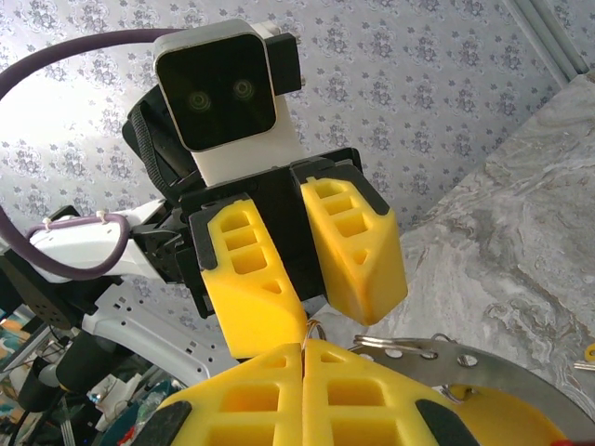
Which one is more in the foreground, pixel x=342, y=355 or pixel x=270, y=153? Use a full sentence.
Comparing how far pixel x=342, y=355 and pixel x=270, y=153 are from the camera, the nearer is pixel x=342, y=355.
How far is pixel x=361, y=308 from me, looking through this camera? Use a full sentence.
Along the camera's viewing axis, pixel x=361, y=308 is 10.7 centimeters out.
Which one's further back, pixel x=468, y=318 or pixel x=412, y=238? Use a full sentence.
Between pixel x=468, y=318 and pixel x=412, y=238, the object deeper in the scene is pixel x=412, y=238.
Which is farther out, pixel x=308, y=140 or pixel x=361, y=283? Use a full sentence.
Of pixel x=308, y=140 and pixel x=361, y=283, the more remote from the camera is pixel x=308, y=140.
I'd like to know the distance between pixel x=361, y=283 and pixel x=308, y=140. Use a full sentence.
The 3D distance between pixel x=361, y=283 and pixel x=308, y=140 comes to 64.1 centimeters.
